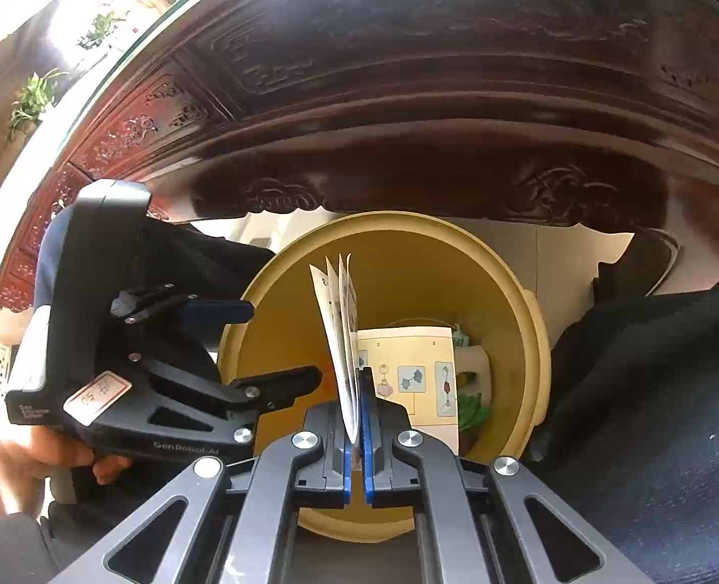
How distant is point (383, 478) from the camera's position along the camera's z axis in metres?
0.070

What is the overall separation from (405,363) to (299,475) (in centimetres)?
8.3

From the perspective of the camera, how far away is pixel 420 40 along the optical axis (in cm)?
14.5

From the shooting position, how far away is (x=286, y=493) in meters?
0.059

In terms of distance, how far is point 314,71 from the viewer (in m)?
0.187

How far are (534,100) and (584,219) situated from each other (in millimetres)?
110

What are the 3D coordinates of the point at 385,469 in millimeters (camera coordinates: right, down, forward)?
(7, 47, 73)

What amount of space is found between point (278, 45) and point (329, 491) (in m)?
0.252

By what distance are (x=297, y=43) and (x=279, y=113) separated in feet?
0.249

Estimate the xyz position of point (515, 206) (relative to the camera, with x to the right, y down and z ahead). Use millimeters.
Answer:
(130, -72, 230)

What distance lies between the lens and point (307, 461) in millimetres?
74

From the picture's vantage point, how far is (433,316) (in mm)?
450

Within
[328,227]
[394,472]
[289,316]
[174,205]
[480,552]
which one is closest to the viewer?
[480,552]

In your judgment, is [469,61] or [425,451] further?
[469,61]

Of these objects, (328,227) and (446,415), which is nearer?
(446,415)

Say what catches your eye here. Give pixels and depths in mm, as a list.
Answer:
- folded leaflet (339, 325): 109 mm

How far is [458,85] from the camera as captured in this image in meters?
0.168

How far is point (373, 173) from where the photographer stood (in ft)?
0.853
